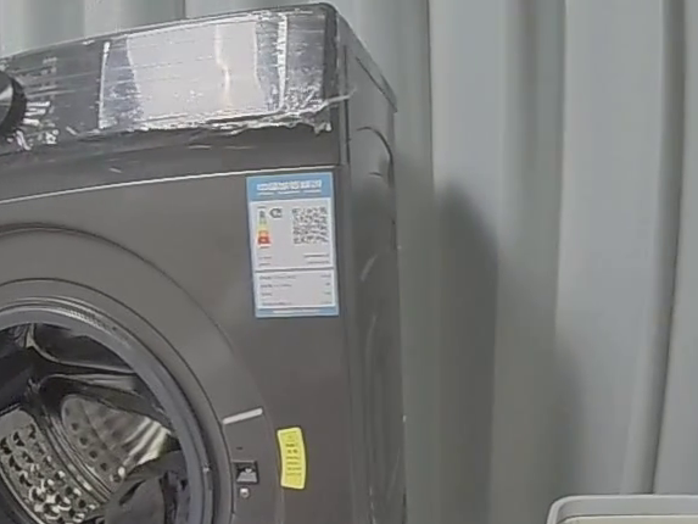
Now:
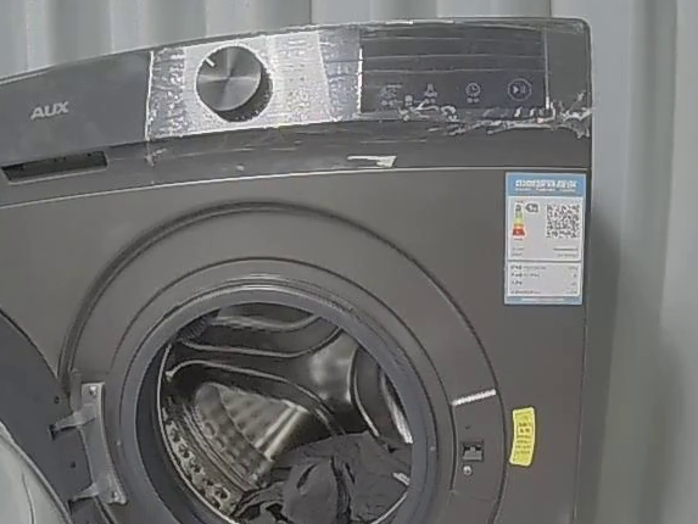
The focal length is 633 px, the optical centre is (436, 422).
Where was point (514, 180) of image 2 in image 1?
[256, 185]
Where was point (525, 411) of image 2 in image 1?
[291, 430]
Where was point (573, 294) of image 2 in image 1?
[327, 303]
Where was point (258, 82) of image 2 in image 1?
[11, 104]
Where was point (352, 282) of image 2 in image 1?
[115, 299]
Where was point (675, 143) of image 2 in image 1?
[563, 135]
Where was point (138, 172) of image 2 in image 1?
out of view
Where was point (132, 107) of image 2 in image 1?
out of view
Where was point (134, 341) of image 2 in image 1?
out of view
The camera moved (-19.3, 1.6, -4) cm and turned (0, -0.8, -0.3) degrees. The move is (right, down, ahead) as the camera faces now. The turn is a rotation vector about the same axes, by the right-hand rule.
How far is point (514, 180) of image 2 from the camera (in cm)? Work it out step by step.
In image 1: (256, 185)
Lens distortion: too large to triangulate
Depth by eye ≈ 49.9 cm
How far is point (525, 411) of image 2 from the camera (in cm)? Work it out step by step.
In image 1: (291, 430)
Lens distortion: small
Corrected for the turn = (291, 430) rotated by (0, 0.8, 0.3) degrees = (300, 429)
Parallax in x = 300 − 525 = -225 px
Pixels from centre = 300 − 436 = -136 px
Depth = (focal length × move right − pixels from centre × move ahead) ÷ parallax = (633 × (-19.3) − (-136) × (-4)) ÷ (-225) = (-12216.9 − 544) ÷ (-225) = -12760.9 ÷ (-225) = 56.7 cm
